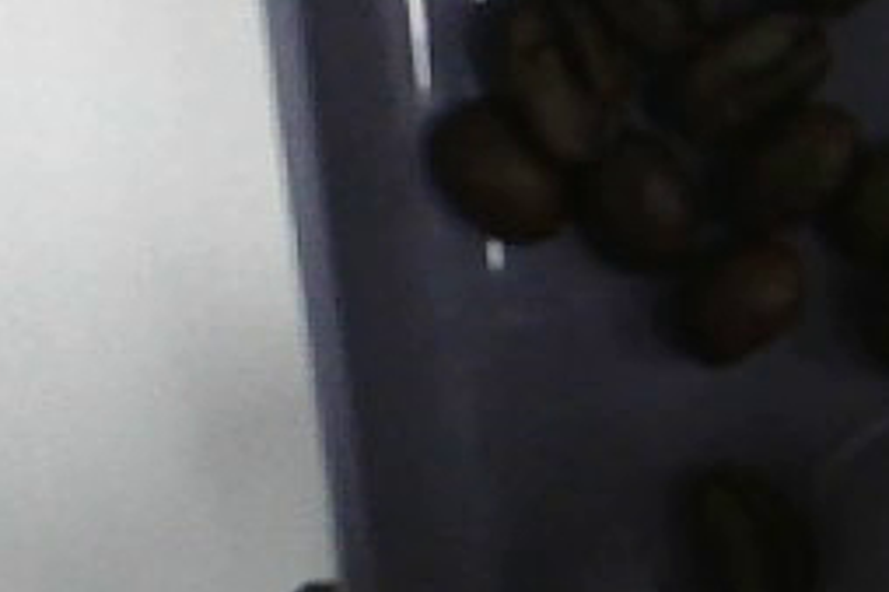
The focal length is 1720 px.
- What's the physical length of the coffee bean at [488, 169]?
- 0.4 in
